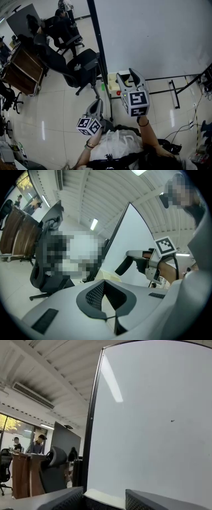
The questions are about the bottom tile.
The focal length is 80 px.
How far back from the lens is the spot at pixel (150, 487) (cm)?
Roughly 12.8 centimetres.
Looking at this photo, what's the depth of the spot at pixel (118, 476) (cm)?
Around 16.0 centimetres.
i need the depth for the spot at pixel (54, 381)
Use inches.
Close to 80.7 inches.
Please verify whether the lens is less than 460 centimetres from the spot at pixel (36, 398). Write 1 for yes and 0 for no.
1
